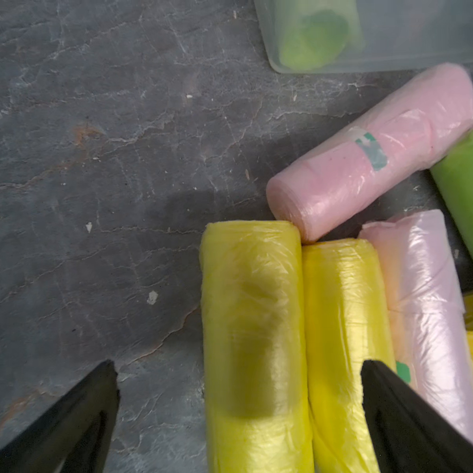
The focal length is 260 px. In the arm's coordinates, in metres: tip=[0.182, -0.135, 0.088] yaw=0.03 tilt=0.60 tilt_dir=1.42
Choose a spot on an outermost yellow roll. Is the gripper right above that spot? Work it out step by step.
Outermost yellow roll: pixel (251, 327)
Spot straight below the gripper: (227, 347)
Gap right in the picture ~ 0.011 m
Gap up in the picture ~ 0.010 m
Picture right, in the arm's axes = (cos(yaw), sin(yaw)) = (cos(0.03), sin(0.03)) = (1.000, 0.030)
Picture up, in the arm's axes = (-sin(yaw), cos(yaw)) = (-0.030, 1.000)
Move = gap right * picture right + gap up * picture up = 0.011 * (1.000, 0.030) + 0.010 * (-0.030, 1.000) = (0.011, 0.010) m
New position = tip + move = (0.182, -0.135) + (0.011, 0.010) = (0.193, -0.125) m
Distance to move = sqrt(0.011**2 + 0.010**2) = 0.015 m
Lined up (within 0.02 m)? 0.015 < 0.02, so yes
